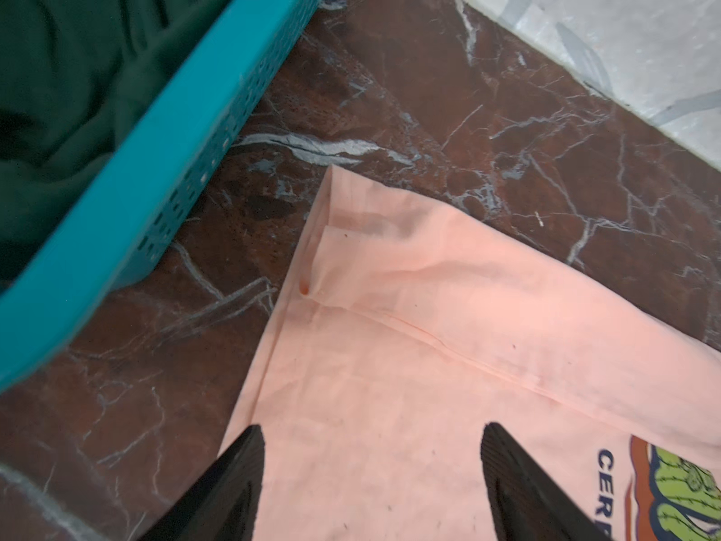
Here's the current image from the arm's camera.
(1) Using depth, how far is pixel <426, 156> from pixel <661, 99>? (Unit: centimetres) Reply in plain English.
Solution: ~30.1 cm
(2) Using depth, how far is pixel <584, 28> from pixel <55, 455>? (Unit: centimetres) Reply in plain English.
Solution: ~47.8 cm
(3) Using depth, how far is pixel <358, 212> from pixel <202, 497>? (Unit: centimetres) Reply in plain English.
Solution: ~14.6 cm
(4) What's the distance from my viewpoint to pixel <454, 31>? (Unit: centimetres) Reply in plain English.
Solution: Estimated at 25.1 cm.
